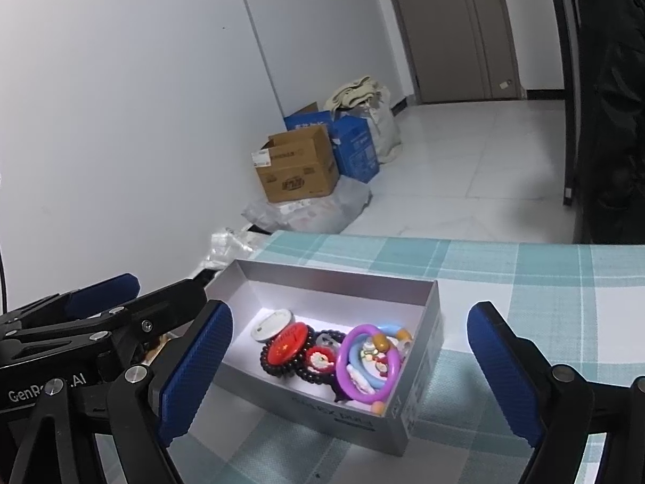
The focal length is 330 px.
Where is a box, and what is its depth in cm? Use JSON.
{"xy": [296, 167], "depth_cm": 113.2}
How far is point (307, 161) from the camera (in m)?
1.116
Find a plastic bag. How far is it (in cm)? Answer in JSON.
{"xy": [320, 215], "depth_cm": 110.1}
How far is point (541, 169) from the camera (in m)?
1.178
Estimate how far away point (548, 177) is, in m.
1.108
